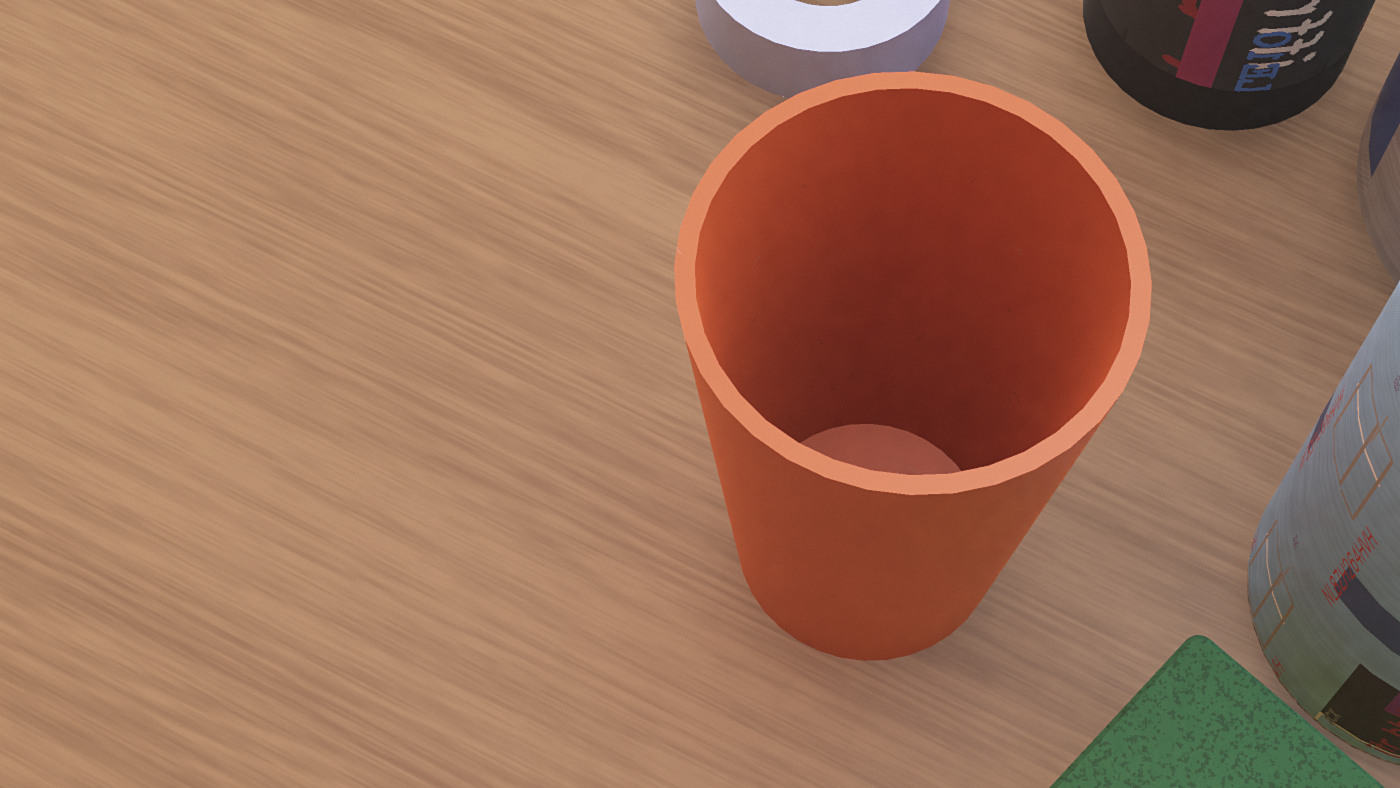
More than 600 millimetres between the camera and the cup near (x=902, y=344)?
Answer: No
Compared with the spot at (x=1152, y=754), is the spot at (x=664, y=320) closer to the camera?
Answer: No
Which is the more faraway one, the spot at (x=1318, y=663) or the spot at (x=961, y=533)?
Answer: The spot at (x=1318, y=663), it's more distant.
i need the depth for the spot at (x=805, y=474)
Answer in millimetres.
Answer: Roughly 330 millimetres.
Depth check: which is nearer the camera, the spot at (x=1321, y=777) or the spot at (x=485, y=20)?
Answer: The spot at (x=1321, y=777) is nearer.
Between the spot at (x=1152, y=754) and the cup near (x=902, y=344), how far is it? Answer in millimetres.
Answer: Best guess: 86 millimetres.
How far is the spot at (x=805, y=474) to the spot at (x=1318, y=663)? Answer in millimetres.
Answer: Around 121 millimetres.
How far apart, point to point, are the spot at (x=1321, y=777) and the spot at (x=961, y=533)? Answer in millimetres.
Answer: Around 81 millimetres, point to point.
